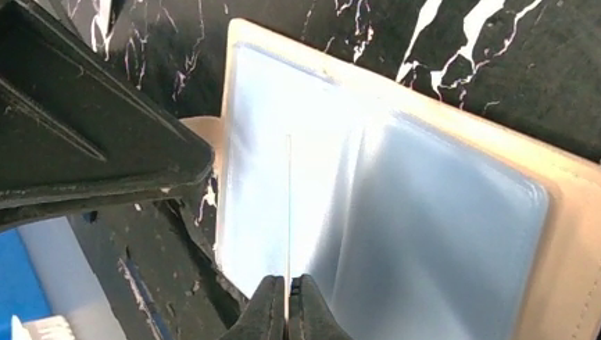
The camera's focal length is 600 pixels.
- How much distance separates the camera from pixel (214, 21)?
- Around 24.4 cm
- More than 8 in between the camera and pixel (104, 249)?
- Yes
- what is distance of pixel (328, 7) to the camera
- Around 19.0 cm
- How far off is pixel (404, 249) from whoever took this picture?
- Around 16.9 cm
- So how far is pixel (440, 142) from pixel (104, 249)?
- Around 30.5 cm
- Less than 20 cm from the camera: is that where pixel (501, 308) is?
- Yes
